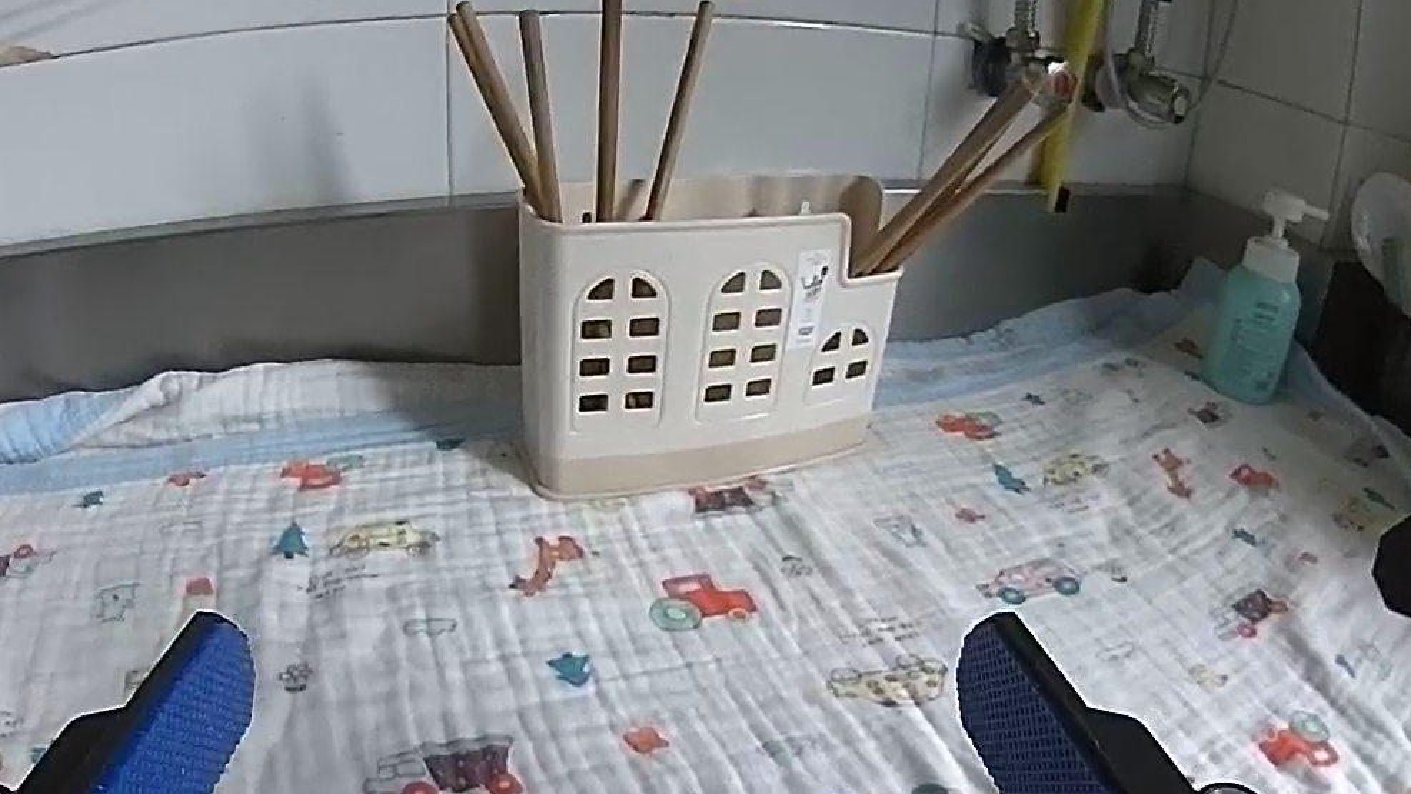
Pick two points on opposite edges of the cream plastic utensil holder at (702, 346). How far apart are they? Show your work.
Physical size ~ 15.5 cm
Edge pixels: (687, 180), (728, 478)
Apparent size = sqrt((728 - 687)**2 + (478 - 180)**2) = 301 px
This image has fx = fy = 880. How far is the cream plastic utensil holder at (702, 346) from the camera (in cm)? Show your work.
Depth = focal length * physical size / apparent size = 880 * 15.5 / 301 = 45.3 cm
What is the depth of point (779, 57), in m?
0.535
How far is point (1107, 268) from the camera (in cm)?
66.5
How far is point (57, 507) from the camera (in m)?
0.395
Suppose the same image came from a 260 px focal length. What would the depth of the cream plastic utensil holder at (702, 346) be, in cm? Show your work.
Depth = focal length * physical size / apparent size = 260 * 15.5 / 301 = 13.4 cm
